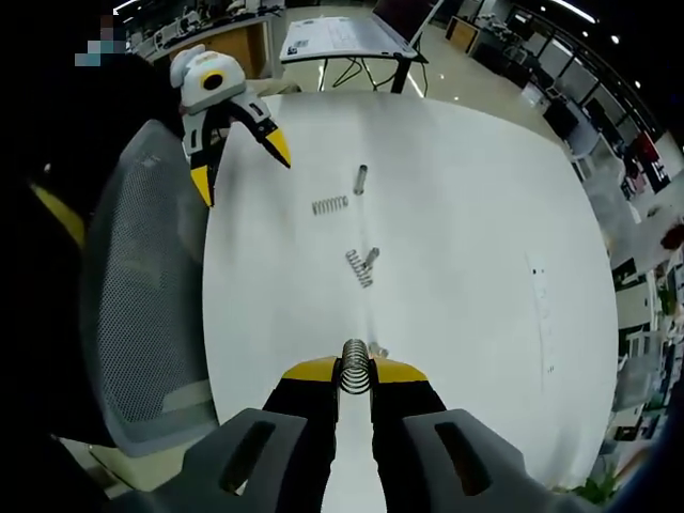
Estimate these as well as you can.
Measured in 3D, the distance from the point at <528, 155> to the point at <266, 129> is 69.4 cm.
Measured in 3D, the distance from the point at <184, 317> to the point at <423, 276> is 35.4 cm.
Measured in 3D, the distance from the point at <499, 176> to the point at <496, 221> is 13.6 cm.
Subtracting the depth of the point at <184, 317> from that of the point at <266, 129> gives -4.1 cm.
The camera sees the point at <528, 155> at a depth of 46.3 cm.
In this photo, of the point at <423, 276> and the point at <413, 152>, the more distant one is the point at <413, 152>.
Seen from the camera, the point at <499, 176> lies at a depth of 40.5 cm.
